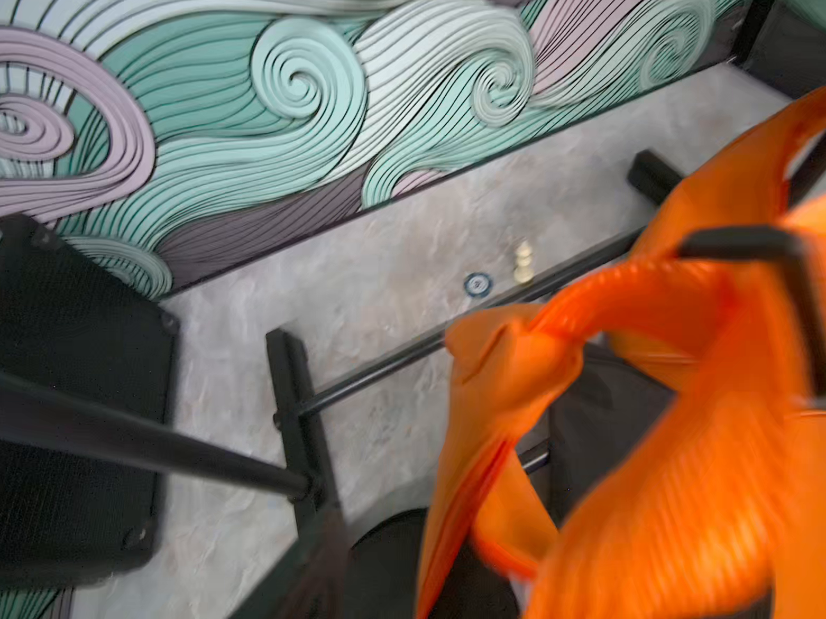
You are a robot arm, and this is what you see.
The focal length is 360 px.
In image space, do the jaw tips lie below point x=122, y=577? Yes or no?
No.

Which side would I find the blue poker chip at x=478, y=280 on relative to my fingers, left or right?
Relative to my fingers, the blue poker chip at x=478, y=280 is on my right.

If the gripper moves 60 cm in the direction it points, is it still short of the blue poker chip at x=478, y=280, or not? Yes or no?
no

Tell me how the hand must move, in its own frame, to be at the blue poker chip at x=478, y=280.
In the gripper frame, the offset from the fingertips to the blue poker chip at x=478, y=280 is 3.2 cm to the right, 10.4 cm down and 39.6 cm forward.

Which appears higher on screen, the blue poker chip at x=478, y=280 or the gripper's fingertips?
The blue poker chip at x=478, y=280 is higher in the image.

